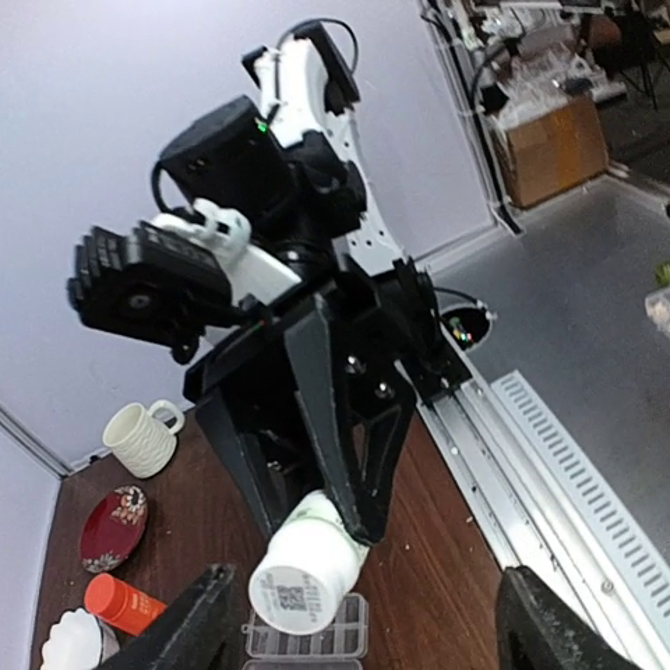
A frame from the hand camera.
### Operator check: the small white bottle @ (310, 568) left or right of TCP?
Should be left.

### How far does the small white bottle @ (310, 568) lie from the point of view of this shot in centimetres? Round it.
Roughly 12 centimeters.

